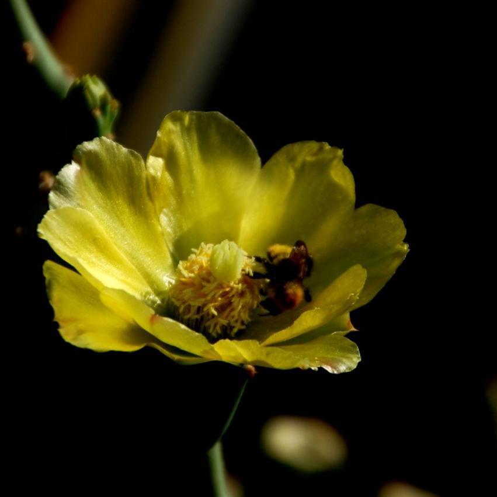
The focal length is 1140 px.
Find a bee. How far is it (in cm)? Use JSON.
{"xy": [285, 277], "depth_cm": 18.4}
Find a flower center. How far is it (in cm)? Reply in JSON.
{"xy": [215, 290], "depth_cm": 19.1}
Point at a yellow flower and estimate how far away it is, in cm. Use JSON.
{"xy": [215, 246], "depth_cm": 19.0}
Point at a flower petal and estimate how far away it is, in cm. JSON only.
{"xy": [95, 317], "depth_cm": 16.4}
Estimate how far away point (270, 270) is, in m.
0.19
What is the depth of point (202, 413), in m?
0.17
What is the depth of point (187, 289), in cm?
19.2
